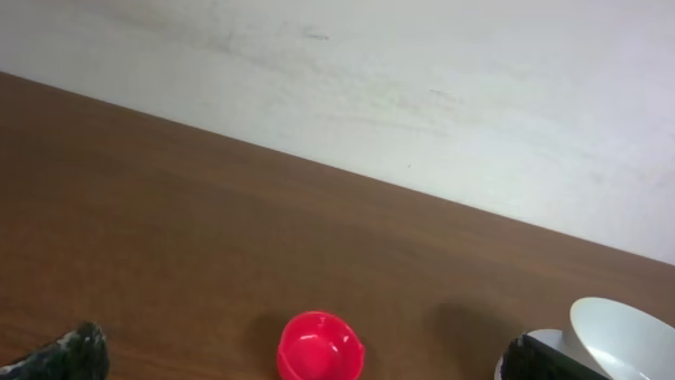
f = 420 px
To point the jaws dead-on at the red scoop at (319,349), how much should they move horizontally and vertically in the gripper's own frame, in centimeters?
Right 0.5 centimeters, down 16.1 centimeters
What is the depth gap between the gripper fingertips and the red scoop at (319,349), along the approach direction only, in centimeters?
16.2 centimeters
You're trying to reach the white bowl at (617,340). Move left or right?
Right
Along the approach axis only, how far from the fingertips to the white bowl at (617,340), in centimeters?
18.2 centimeters
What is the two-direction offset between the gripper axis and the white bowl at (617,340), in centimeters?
Right 24.4 centimeters, down 17.2 centimeters
